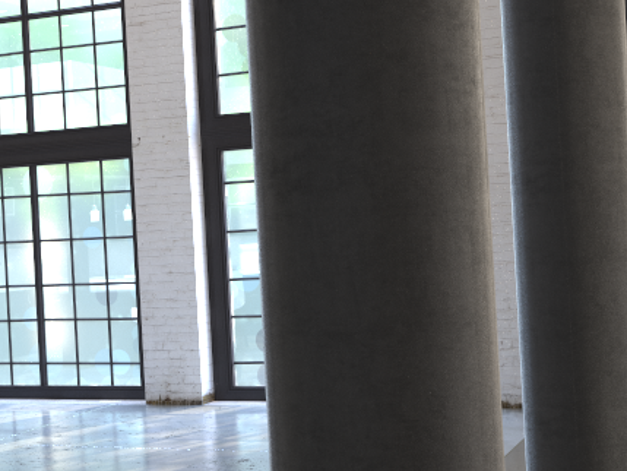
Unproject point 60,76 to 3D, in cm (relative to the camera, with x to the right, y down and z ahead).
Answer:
(-236, -148, 1194)

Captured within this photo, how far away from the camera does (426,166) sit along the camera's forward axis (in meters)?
2.76

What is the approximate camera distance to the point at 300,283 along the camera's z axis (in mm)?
2797

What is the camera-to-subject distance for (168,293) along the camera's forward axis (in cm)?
1128

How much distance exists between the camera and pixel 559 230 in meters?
5.68

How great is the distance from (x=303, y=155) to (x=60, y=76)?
31.3ft

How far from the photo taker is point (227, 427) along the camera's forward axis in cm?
989

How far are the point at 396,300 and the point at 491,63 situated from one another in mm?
7797

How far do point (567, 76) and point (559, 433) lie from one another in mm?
1528

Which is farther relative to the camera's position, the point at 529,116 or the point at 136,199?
the point at 136,199

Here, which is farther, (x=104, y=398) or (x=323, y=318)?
(x=104, y=398)

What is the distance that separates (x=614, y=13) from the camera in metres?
5.71

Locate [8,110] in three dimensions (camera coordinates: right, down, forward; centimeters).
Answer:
(-291, -119, 1214)

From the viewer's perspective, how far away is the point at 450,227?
110 inches

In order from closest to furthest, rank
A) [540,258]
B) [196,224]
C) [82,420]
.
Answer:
1. [540,258]
2. [82,420]
3. [196,224]

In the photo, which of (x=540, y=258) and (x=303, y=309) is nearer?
(x=303, y=309)

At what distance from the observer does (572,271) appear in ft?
18.6

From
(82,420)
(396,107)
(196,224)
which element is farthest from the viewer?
(196,224)

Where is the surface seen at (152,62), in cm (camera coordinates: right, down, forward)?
(-141, -152, 1126)

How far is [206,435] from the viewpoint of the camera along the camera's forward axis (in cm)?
958

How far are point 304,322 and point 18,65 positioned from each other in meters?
9.87

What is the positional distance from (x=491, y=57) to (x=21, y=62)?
4524mm

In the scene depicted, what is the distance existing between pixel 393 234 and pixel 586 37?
10.5 feet
